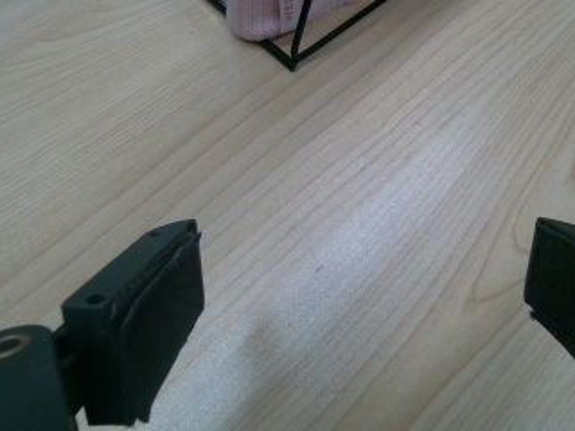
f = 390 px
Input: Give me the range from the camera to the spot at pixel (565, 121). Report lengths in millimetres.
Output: 161 millimetres
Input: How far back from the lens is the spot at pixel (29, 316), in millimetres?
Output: 153 millimetres
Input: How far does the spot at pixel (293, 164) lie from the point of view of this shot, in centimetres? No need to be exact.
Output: 17 centimetres
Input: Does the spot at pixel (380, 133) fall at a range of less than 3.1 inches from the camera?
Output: no
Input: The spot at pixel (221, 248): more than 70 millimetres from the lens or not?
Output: yes
